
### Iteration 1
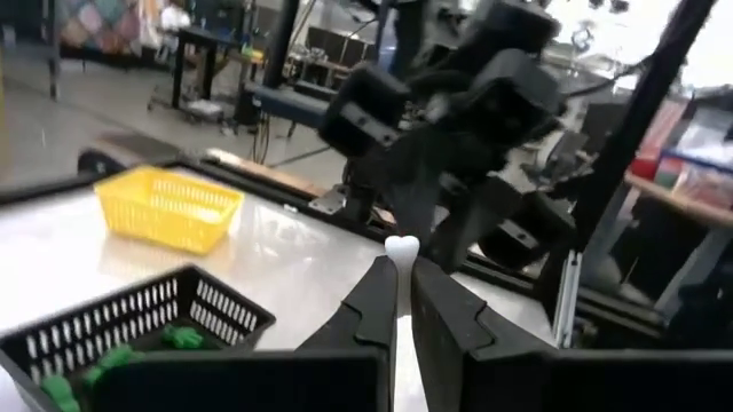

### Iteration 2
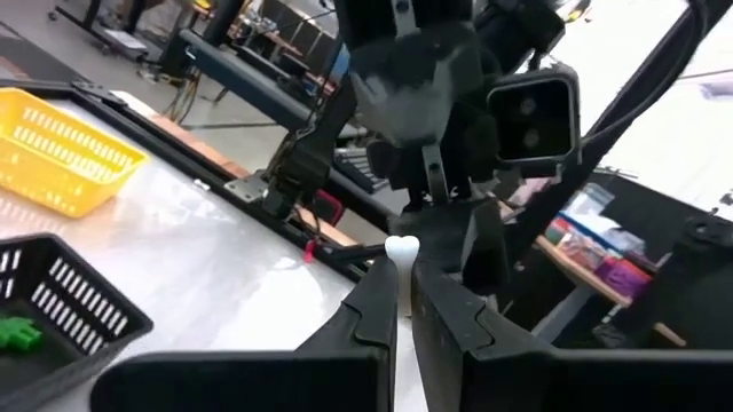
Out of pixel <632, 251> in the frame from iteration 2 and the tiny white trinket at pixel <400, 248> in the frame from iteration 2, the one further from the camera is pixel <632, 251> in the frame from iteration 2.
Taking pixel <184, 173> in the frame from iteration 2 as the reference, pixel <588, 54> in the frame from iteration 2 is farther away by 288.0 cm.
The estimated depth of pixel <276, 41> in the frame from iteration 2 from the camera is 528.4 cm.
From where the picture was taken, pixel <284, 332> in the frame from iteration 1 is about 39.5 cm away.
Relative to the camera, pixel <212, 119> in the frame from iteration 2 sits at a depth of 361.4 cm.
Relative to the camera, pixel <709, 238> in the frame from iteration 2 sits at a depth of 61.0 cm.
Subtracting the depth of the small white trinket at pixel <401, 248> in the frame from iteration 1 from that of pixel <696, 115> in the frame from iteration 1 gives 226.7 cm.
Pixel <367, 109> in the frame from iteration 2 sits 15.5 cm from the camera.
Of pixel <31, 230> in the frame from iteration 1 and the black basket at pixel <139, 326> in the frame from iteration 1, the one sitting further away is pixel <31, 230> in the frame from iteration 1.
